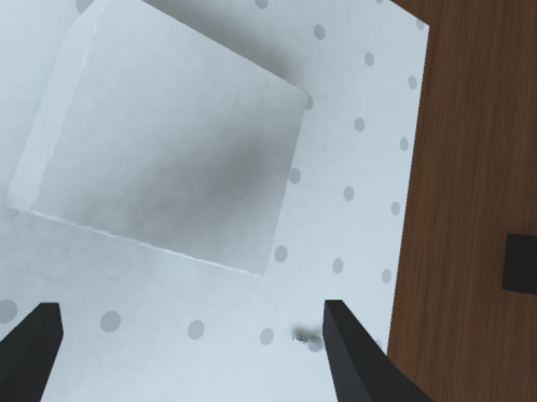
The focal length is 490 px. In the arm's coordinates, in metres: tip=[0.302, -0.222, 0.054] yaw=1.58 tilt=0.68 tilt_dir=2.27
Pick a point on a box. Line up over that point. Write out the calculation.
Box: at (161, 138)
Where the gripper would land, going straight down: (71, 261)
Offset right in the picture ≈ 0.021 m
Offset up in the picture ≈ 0.065 m
Picture right, in the arm's axes = (cos(yaw), sin(yaw)) = (cos(1.58), sin(1.58)) = (-0.009, 1.000)
Picture up, in the arm's axes = (-sin(yaw), cos(yaw)) = (-1.000, -0.009)
Move = offset right × picture right + offset up × picture up = 0.021 × (-0.009, 1.000) + 0.065 × (-1.000, -0.009) = (-0.065, 0.020) m
New position = tip + move = (0.302, -0.222) + (-0.065, 0.020) = (0.237, -0.202) m
Length of the move = √((-0.065)² + 0.020²) = 0.068 m
Lined up before moving (within 0.02 m)? 0.068 ≥ 0.02, so no
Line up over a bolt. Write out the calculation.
Bolt: at (311, 342)
Where the gripper would land, going straight down: (71, 261)
Offset right in the picture ≈ 0.172 m
Offset up in the picture ≈ -0.073 m
Picture right, in the arm's axes = (cos(yaw), sin(yaw)) = (cos(1.58), sin(1.58)) = (-0.009, 1.000)
Picture up, in the arm's axes = (-sin(yaw), cos(yaw)) = (-1.000, -0.009)
Move = offset right × picture right + offset up × picture up = 0.172 × (-0.009, 1.000) + (-0.073) × (-1.000, -0.009) = (0.071, 0.173) m
New position = tip + move = (0.302, -0.222) + (0.071, 0.173) = (0.373, -0.049) m
Length of the move = √(0.071² + 0.173²) = 0.187 m
Lined up before moving (within 0.02 m)? 0.187 ≥ 0.02, so no
